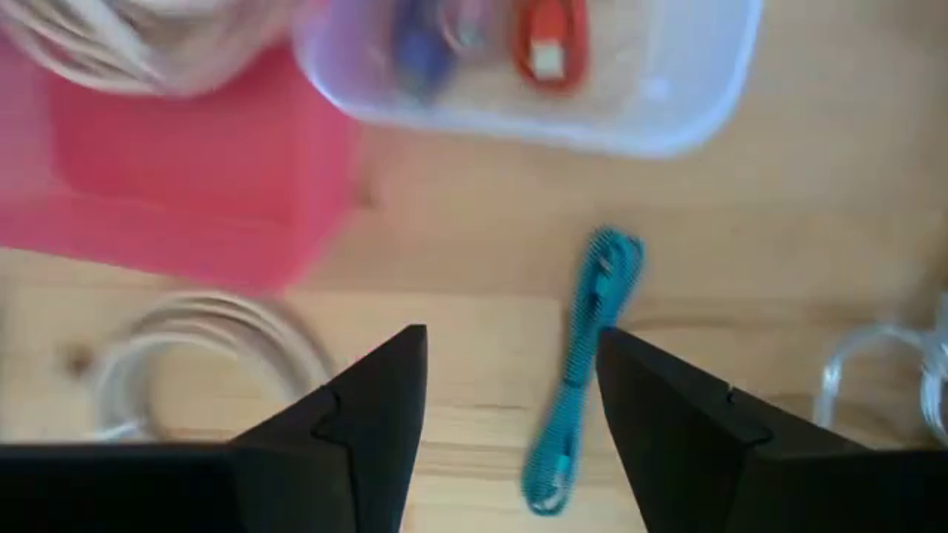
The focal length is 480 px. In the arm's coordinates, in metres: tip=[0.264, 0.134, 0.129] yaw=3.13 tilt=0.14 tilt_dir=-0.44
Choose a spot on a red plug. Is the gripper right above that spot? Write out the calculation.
Red plug: pixel (551, 43)
Going straight down, the gripper lands at: (528, 217)
Error right in the image ~ 0.007 m
Error up in the image ~ 0.078 m
Image right, in the arm's axes = (cos(yaw), sin(yaw)) = (cos(3.13), sin(3.13)) = (-1.000, 0.012)
Image up, in the arm's axes = (-sin(yaw), cos(yaw)) = (-0.012, -1.000)
Move = error right * image right + error up * image up = 0.007 * (-1.000, 0.012) + 0.078 * (-0.012, -1.000) = (-0.008, -0.078) m
Goal = tip + move = (0.264, 0.134) + (-0.008, -0.078) = (0.256, 0.056) m
Distance to move = sqrt((-0.008)**2 + (-0.078)**2) = 0.078 m
Lined up (within 0.02 m)? 0.078 >= 0.02, so no
